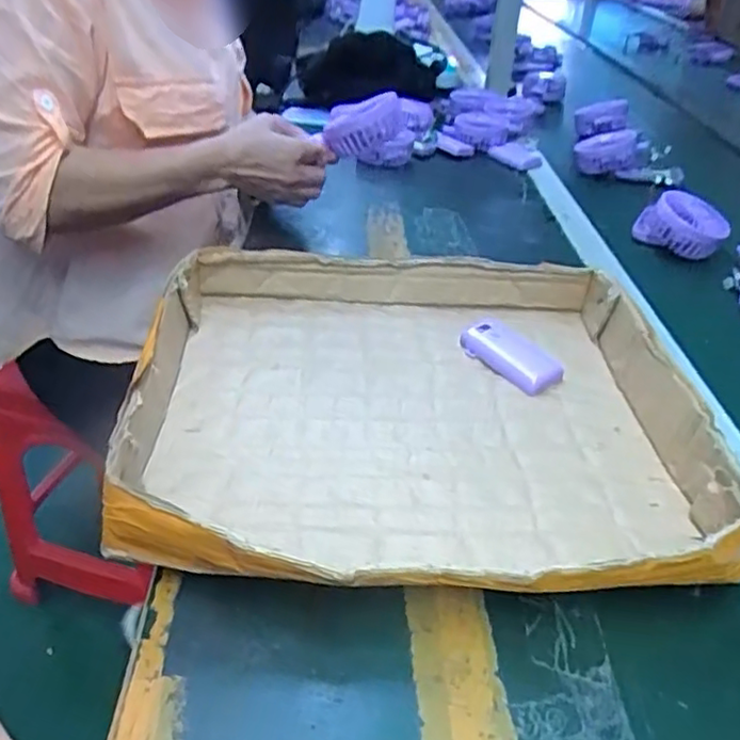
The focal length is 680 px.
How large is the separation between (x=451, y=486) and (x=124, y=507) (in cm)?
22.7

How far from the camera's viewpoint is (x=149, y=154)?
0.711 m

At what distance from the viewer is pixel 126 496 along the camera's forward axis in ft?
1.209

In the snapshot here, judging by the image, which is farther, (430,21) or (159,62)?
(430,21)

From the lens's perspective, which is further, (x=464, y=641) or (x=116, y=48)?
(x=116, y=48)

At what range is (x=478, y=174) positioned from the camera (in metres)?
1.150

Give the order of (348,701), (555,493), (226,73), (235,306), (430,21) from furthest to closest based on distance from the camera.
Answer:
(430,21) > (226,73) > (235,306) > (555,493) > (348,701)

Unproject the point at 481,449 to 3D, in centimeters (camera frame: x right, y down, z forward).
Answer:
(8.5, 6.1, 52.1)

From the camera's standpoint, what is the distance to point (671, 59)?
226.7 centimetres

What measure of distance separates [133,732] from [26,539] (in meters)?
0.973

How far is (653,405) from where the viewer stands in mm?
569

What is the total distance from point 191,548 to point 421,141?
969mm

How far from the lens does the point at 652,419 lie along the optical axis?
565 mm

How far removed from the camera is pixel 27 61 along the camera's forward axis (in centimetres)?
60.5

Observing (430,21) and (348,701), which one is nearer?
(348,701)

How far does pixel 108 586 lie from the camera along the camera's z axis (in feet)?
3.730

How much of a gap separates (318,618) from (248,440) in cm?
16.3

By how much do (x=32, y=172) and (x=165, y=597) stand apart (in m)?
0.438

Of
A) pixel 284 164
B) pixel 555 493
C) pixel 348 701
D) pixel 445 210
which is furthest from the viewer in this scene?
pixel 445 210

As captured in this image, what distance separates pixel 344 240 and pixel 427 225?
0.127 m

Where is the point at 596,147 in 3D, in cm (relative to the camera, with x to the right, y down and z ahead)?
(36.7, -36.1, 112.4)

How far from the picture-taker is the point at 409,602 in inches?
16.06

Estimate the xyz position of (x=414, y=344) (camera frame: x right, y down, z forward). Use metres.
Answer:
(0.042, -0.023, 0.644)
